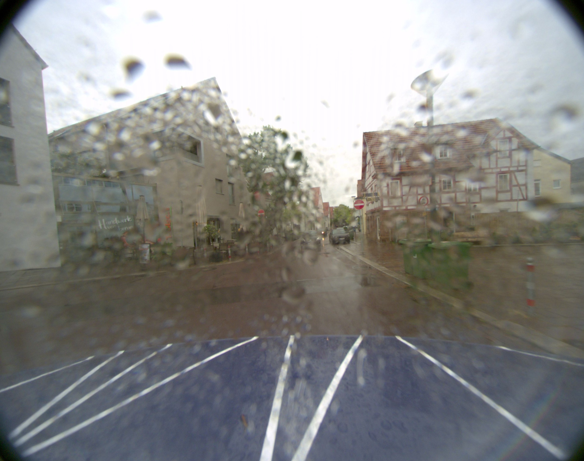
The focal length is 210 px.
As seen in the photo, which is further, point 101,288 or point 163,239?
point 163,239

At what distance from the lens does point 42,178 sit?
36.7 feet

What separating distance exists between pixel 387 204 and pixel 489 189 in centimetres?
840

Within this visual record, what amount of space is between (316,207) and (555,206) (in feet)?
148

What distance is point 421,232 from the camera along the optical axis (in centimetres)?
1621

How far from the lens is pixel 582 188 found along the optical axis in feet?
89.1

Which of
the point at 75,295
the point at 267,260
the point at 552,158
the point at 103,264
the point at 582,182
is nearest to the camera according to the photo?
the point at 75,295

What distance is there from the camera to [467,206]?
51.6 ft

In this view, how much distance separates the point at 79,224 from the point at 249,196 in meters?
19.2

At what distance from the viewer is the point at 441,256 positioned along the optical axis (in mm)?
4665

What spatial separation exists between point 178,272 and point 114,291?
7.88ft

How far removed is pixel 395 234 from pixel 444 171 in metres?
5.97

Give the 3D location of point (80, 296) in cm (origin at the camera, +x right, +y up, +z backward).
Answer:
(-615, -184, -593)

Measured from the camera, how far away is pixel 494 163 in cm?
1639

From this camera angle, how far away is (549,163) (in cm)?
2388

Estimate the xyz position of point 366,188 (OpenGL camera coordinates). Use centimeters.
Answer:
(830, 503, -2330)

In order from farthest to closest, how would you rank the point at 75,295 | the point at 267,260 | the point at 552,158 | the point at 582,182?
the point at 582,182 → the point at 552,158 → the point at 267,260 → the point at 75,295

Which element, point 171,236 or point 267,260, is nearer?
point 267,260

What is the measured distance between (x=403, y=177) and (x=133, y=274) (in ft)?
59.9

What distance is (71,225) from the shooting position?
39.9 ft

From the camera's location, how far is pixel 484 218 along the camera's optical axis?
46.8ft

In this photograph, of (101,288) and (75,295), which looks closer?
(75,295)

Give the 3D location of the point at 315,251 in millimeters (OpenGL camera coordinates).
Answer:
(1549, -1324, -14479)
